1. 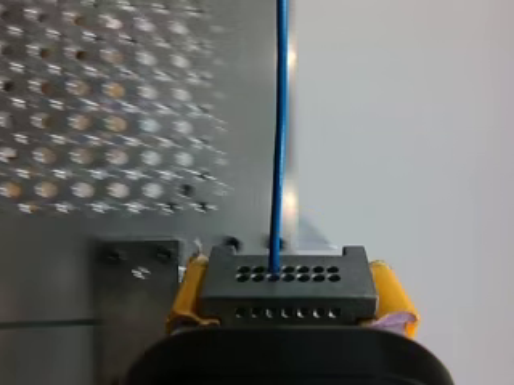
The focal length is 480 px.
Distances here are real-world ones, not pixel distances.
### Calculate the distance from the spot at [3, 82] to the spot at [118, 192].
~3.5 inches

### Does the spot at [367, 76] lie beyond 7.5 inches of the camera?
yes

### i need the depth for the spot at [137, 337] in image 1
~11.8 inches

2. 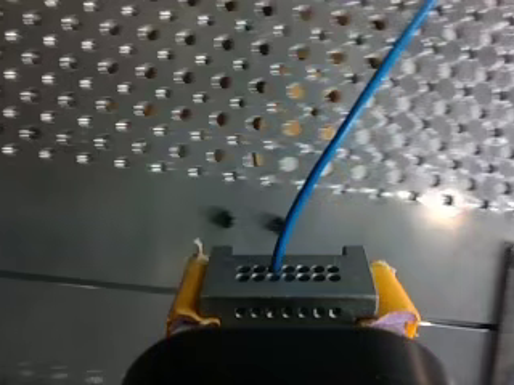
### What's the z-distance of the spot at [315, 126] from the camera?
~10.4 inches

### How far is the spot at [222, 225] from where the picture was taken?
~10.6 inches

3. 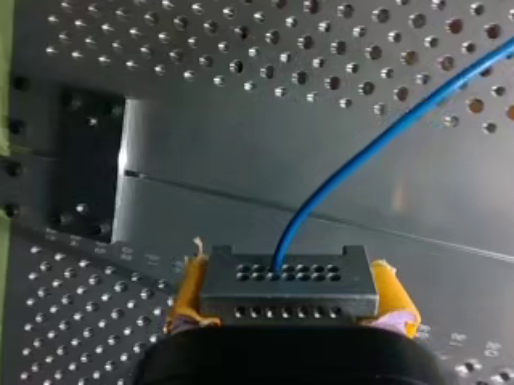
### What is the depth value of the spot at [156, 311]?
~13.2 inches

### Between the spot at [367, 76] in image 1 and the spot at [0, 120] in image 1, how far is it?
~9.2 inches

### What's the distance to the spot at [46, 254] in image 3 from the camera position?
~14.0 inches

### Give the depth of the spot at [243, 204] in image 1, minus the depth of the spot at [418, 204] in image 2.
2.0 inches

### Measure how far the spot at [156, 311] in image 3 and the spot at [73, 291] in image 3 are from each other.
~2.6 inches

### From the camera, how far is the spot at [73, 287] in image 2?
~10.8 inches

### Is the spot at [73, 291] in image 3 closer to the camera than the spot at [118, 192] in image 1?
no

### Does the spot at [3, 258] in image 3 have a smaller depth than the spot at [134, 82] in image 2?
no

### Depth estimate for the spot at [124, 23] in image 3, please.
~12.5 inches

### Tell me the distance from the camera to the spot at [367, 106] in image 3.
~11.1 inches

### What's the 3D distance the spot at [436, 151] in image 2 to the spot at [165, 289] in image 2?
~6.7 inches

